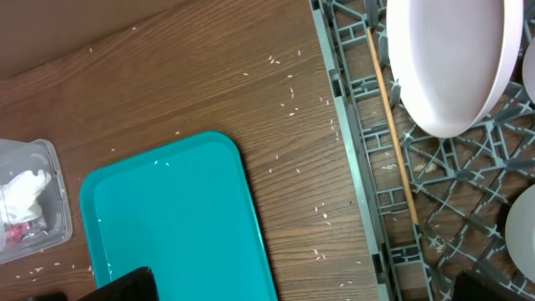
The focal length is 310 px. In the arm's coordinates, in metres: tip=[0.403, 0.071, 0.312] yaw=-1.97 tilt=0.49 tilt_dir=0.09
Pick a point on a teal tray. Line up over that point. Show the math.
Teal tray: pixel (171, 220)
Going straight down, the gripper lands at: (359, 208)
Error right in the image ≈ -0.296 m
Error up in the image ≈ -0.042 m
Image right, in the arm's axes = (cos(yaw), sin(yaw)) = (cos(-1.97), sin(-1.97)) = (-0.389, -0.921)
Image up, in the arm's axes = (-sin(yaw), cos(yaw)) = (0.921, -0.389)
Move = error right × image right + error up × image up = -0.296 × (-0.389, -0.921) + (-0.042) × (0.921, -0.389) = (0.076, 0.289) m
Target = tip + move = (0.403, 0.071) + (0.076, 0.289) = (0.479, 0.360) m
Length of the move = √(0.076² + 0.289²) = 0.299 m
Lined up before moving (within 0.02 m)? 0.299 ≥ 0.02, so no
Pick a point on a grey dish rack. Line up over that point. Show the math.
Grey dish rack: pixel (472, 169)
Going straight down, the gripper lands at: (359, 208)
Error right in the image ≈ 0.123 m
Error up in the image ≈ 0.040 m
Image right, in the arm's axes = (cos(yaw), sin(yaw)) = (cos(-1.97), sin(-1.97)) = (-0.389, -0.921)
Image up, in the arm's axes = (-sin(yaw), cos(yaw)) = (0.921, -0.389)
Move = error right × image right + error up × image up = 0.123 × (-0.389, -0.921) + 0.040 × (0.921, -0.389) = (-0.011, -0.129) m
Target = tip + move = (0.403, 0.071) + (-0.011, -0.129) = (0.392, -0.058) m
Length of the move = √((-0.011)² + (-0.129)²) = 0.129 m
Lined up before moving (within 0.02 m)? 0.129 ≥ 0.02, so no
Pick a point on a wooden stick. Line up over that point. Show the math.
Wooden stick: pixel (371, 44)
Going straight down, the gripper lands at: (359, 208)
Error right in the image ≈ 0.007 m
Error up in the image ≈ 0.191 m
Image right, in the arm's axes = (cos(yaw), sin(yaw)) = (cos(-1.97), sin(-1.97)) = (-0.389, -0.921)
Image up, in the arm's axes = (-sin(yaw), cos(yaw)) = (0.921, -0.389)
Move = error right × image right + error up × image up = 0.007 × (-0.389, -0.921) + 0.191 × (0.921, -0.389) = (0.173, -0.081) m
Target = tip + move = (0.403, 0.071) + (0.173, -0.081) = (0.576, -0.010) m
Length of the move = √(0.173² + (-0.081)²) = 0.191 m
Lined up before moving (within 0.02 m)? 0.191 ≥ 0.02, so no
